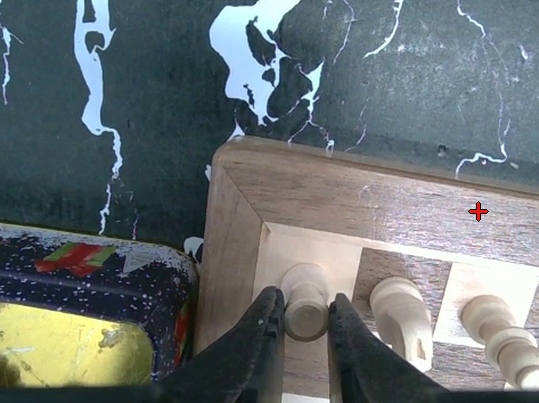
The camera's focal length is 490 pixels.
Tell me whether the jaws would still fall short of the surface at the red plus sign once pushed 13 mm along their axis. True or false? true
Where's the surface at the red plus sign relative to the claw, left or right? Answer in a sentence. The surface at the red plus sign is positioned to the gripper's right.
